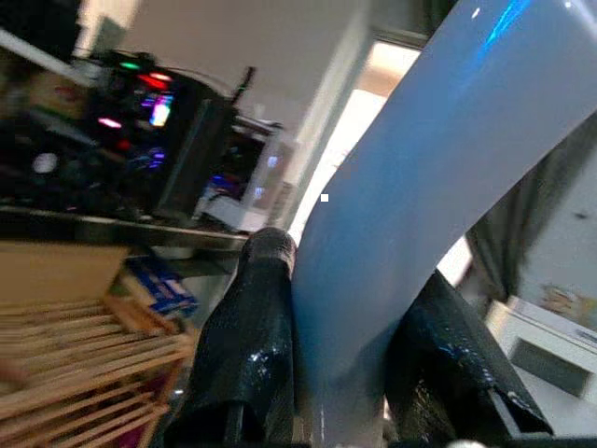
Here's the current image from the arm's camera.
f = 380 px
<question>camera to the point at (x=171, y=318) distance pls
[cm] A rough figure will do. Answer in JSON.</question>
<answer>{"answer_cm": 112}</answer>
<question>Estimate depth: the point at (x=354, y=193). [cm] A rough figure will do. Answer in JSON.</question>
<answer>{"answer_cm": 6}</answer>
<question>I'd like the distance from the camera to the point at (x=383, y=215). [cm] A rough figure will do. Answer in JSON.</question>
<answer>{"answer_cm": 6}</answer>
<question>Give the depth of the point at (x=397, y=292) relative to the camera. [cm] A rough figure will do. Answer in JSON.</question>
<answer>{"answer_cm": 6}</answer>
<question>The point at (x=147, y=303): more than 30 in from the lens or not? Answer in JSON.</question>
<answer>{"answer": true}</answer>
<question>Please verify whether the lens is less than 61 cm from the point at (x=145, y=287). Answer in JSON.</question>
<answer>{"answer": false}</answer>
